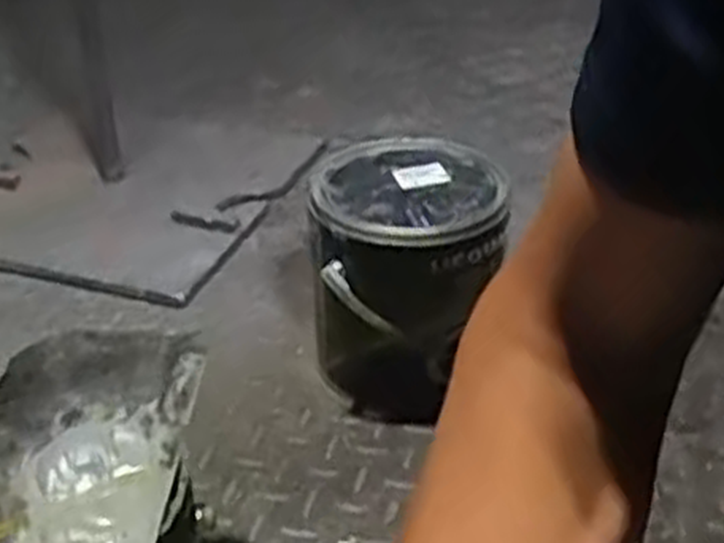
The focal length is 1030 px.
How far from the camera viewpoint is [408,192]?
788 millimetres

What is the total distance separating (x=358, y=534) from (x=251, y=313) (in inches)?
11.53

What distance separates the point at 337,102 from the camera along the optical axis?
126.7cm

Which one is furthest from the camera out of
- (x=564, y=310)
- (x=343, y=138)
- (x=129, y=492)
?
(x=343, y=138)

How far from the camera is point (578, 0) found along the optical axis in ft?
5.349

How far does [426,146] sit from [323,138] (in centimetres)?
37.9

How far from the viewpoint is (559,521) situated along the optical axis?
329 millimetres

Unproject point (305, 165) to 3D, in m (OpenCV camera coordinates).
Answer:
(-0.062, -0.117, 1.147)

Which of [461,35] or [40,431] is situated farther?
[461,35]

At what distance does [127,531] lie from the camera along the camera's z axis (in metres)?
0.510

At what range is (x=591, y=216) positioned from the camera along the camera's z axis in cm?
32.8

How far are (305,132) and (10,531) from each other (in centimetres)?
75.3

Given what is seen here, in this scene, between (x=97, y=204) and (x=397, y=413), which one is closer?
(x=397, y=413)

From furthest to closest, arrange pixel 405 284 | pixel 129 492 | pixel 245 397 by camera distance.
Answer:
pixel 245 397
pixel 405 284
pixel 129 492

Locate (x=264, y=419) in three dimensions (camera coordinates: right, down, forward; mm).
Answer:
(-78, 118, 826)

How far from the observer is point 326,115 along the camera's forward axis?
4.086 feet

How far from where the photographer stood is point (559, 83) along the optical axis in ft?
4.702

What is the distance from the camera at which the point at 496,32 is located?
145.7cm

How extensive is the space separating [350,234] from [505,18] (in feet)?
2.733

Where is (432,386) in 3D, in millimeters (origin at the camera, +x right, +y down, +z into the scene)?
(55, 90, 808)

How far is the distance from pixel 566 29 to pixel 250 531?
3.435 feet

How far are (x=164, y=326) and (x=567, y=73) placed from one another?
0.788 metres

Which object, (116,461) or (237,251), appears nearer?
(116,461)
